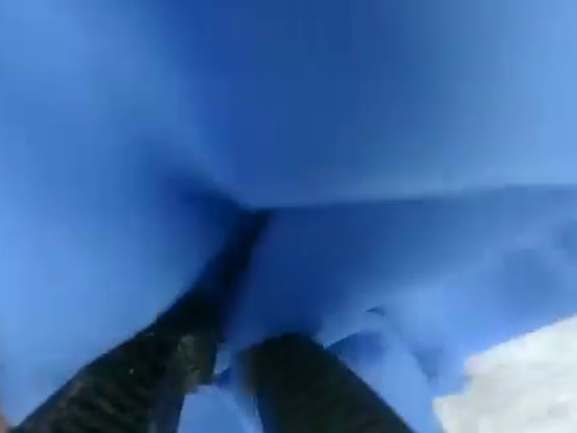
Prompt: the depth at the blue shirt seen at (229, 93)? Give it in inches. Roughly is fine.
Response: Roughly 4 in.

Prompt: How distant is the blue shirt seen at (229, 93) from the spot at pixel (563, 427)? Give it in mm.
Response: Roughly 156 mm.

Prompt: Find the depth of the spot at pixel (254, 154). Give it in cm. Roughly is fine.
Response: Roughly 11 cm.

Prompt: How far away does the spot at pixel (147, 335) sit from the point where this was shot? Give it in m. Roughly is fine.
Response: Roughly 0.12 m.

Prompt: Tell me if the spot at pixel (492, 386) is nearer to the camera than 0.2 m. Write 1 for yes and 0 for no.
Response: 1

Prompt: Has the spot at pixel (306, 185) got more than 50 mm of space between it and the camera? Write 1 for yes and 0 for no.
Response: 1

